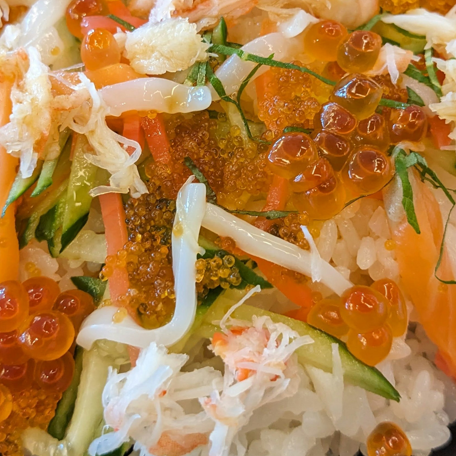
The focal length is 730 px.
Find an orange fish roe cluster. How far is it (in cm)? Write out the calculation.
Location: (147, 260)
Edge pixels: (146, 195), (148, 328)
Size in the image = √((148 − 146)² + (328 − 195)²) = 133 px
Real size ≈ 2.3 cm
Distance = focal length × real size ÷ size in the image = 730 × 2.3 ÷ 133 = 12.6 cm
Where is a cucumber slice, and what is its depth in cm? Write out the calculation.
Location: (310, 350)
Edge pixels: (215, 300), (400, 396)
Size in the image = √((400 − 215)² + (396 − 300)²) = 208 px
Real size ≈ 3.6 cm
Distance = focal length × real size ÷ size in the image = 730 × 3.6 ÷ 208 = 12.6 cm
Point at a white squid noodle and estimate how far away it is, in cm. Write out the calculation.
Location: (182, 285)
Edge pixels: (123, 341), (205, 188)
Size in the image = √((205 − 123)² + (341 − 188)²) = 174 px
Real size ≈ 2.9 cm
Distance = focal length × real size ÷ size in the image = 730 × 2.9 ÷ 174 = 12.2 cm
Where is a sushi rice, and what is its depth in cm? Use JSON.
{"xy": [342, 250], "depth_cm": 13.7}
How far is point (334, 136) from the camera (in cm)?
12.6
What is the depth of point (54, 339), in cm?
12.2
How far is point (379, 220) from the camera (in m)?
0.137
